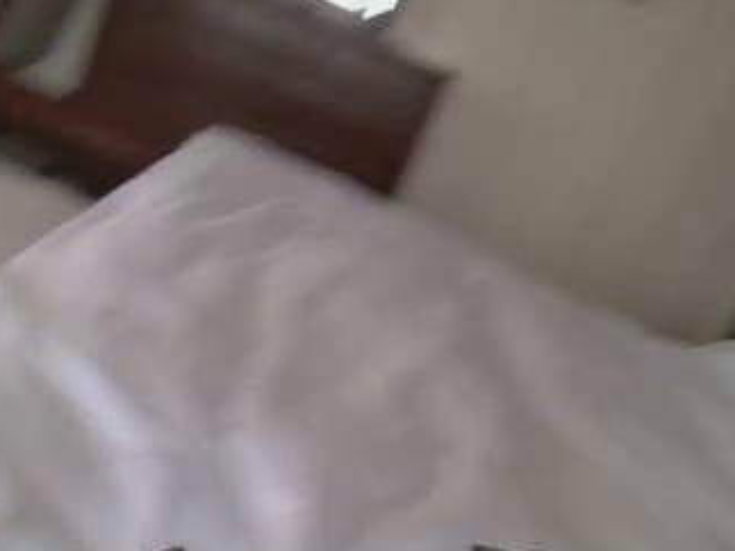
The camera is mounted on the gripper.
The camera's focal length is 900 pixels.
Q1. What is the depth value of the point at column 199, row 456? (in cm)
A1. The depth is 53.3 cm.

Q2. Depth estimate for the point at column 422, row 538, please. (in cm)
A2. Somewhere near 55.7 cm.

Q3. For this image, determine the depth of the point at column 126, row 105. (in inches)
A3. 118.0 in, roughly.

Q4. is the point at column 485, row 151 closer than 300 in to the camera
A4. Yes

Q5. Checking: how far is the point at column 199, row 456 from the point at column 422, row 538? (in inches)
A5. About 5.9 in, straight-line.

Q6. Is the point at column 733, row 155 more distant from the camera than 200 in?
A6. No

